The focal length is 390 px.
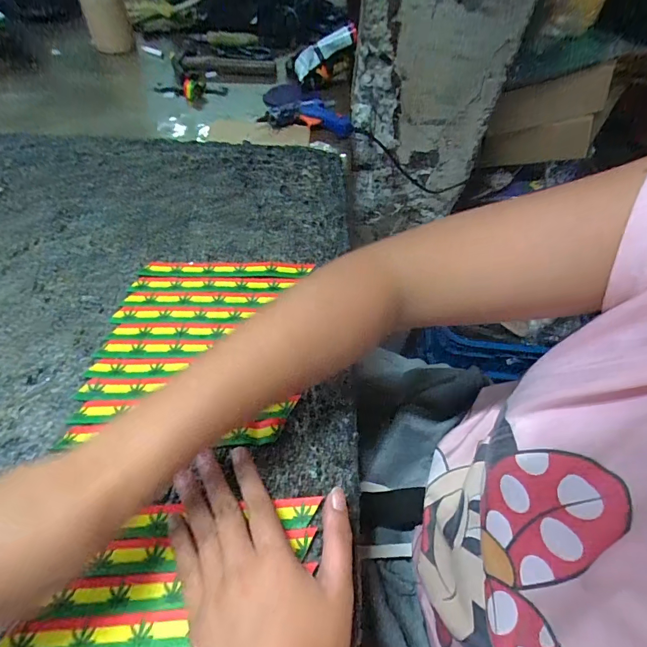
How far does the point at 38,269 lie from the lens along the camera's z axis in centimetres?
40.7

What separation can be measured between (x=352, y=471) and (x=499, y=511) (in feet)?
0.340

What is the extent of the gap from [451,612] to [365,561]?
102 mm

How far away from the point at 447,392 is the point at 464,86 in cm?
43.3

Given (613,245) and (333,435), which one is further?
(333,435)

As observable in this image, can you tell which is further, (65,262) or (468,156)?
(468,156)

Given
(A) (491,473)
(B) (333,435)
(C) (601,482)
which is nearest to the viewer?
(C) (601,482)

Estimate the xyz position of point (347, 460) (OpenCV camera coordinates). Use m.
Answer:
(0.019, 0.108, 0.310)

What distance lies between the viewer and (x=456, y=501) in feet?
1.155

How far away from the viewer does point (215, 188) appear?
50.7 centimetres

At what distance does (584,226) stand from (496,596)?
0.226 m

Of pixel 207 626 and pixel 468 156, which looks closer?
pixel 207 626

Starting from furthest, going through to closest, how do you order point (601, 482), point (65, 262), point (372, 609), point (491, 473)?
point (65, 262) > point (372, 609) > point (491, 473) > point (601, 482)

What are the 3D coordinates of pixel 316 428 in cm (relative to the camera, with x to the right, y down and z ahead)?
(-0.6, 8.6, 32.2)

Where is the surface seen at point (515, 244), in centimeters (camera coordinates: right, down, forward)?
(11.6, -4.7, 23.7)

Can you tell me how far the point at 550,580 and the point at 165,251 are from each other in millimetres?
432

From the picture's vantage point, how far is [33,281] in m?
0.398

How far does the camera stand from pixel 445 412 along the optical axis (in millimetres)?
450

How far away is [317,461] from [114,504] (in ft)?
0.496

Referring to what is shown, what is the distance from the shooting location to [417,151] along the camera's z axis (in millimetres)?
642

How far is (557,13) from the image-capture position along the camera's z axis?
1.800ft

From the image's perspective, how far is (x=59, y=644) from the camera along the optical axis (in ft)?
0.749

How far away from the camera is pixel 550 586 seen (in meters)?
0.220
